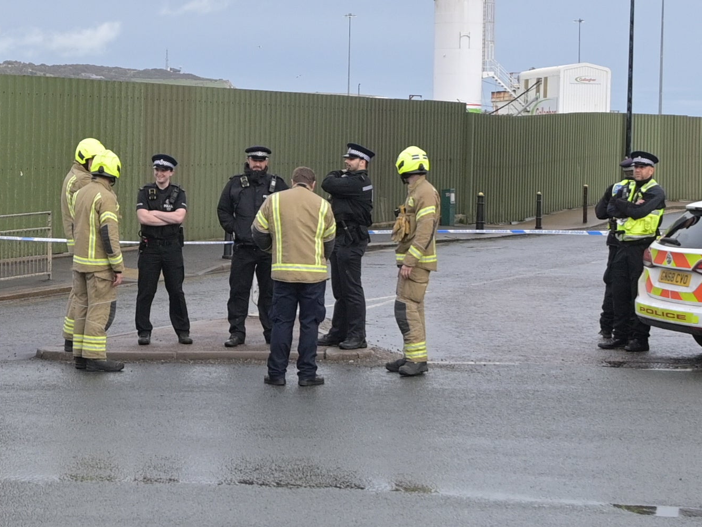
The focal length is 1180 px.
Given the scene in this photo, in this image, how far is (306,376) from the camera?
9947 millimetres

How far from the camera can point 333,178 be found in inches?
444

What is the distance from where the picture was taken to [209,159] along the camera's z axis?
23.4 meters

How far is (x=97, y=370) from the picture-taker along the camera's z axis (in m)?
10.4

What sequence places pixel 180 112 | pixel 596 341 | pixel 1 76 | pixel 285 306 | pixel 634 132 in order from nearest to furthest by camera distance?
pixel 285 306
pixel 596 341
pixel 1 76
pixel 180 112
pixel 634 132

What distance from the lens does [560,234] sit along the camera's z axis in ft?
89.5

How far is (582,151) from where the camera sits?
116 feet

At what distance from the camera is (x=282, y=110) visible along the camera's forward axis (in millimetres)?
24968

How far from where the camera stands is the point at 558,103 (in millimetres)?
53116

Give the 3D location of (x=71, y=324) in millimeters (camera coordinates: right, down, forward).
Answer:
(-2584, 567, 10903)

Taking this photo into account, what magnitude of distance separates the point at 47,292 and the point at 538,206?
49.0 ft

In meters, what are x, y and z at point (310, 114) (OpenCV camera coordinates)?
(-0.89, -3.25, 25.73)

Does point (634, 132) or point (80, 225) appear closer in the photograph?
point (80, 225)

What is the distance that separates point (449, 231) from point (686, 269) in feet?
40.5

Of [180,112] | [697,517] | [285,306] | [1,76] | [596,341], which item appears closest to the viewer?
[697,517]

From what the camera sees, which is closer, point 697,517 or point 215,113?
point 697,517

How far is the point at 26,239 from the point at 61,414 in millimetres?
8558

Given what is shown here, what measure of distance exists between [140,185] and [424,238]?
1229cm

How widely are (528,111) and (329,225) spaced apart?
140 feet

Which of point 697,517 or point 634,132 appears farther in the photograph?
point 634,132

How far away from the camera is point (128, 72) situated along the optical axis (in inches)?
1387

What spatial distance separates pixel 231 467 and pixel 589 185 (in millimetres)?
29914

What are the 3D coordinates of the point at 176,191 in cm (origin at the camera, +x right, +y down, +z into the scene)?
(-170, -70, 1147)
